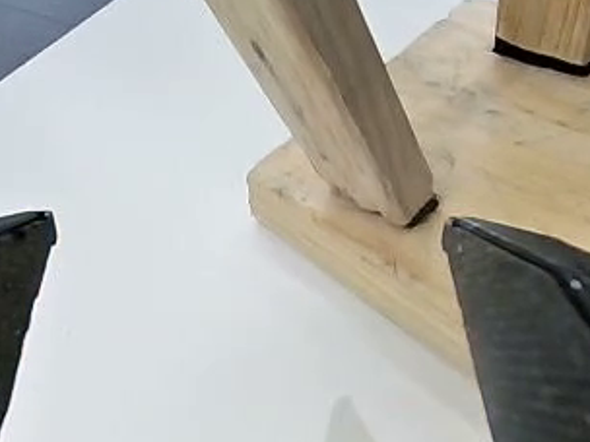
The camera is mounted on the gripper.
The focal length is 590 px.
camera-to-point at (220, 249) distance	230 mm
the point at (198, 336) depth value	206 mm
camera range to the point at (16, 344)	85 mm
